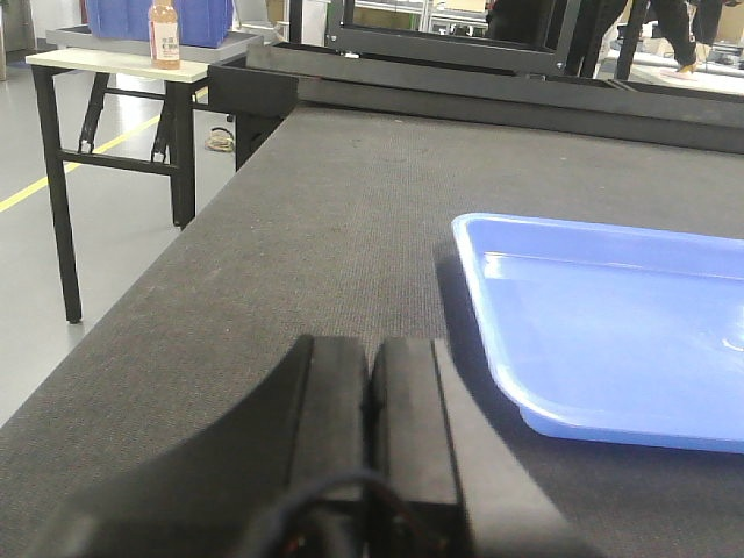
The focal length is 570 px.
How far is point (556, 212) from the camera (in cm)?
64.6
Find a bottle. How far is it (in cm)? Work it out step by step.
Location: (164, 33)
Edges: (149, 35), (178, 34)
Span in the image = sqrt((178 - 149)^2 + (35 - 34)^2) = 29 px
Physical span ≈ 6.2 cm
Depth = focal length * physical span / span in the image = 570 * 6.2 / 29 = 121.9 cm
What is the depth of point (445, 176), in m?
0.72
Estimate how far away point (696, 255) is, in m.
0.51
